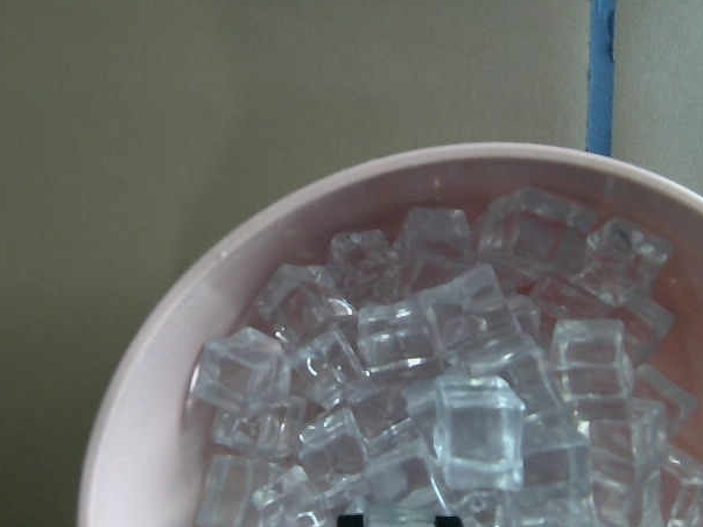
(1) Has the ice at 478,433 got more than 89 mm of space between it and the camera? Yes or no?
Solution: Yes.
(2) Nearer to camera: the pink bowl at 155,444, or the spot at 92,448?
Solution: The spot at 92,448.
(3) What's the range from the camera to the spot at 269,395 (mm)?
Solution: 177 mm.
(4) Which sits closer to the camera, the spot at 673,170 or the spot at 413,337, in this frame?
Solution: The spot at 413,337.
